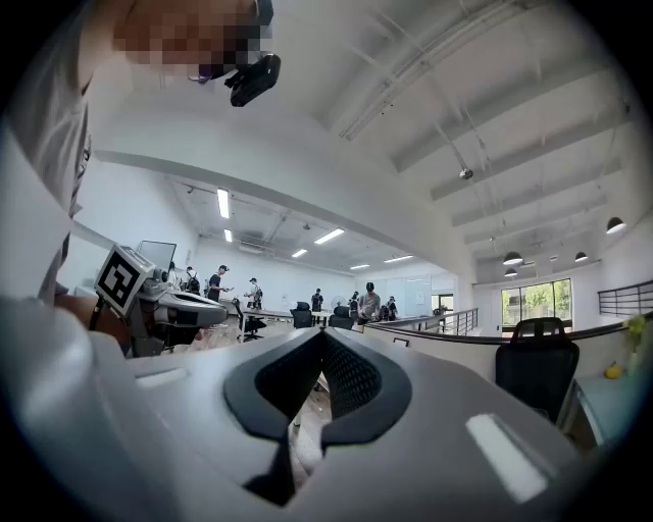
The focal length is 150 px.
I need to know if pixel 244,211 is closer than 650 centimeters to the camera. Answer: yes
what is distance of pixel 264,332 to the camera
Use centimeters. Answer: 428.0 centimeters
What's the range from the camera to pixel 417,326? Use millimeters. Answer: 2381 millimeters
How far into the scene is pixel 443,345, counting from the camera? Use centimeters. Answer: 92.7 centimeters
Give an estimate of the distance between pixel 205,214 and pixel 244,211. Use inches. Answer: 59.2 inches
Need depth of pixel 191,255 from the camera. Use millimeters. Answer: 4902 millimeters
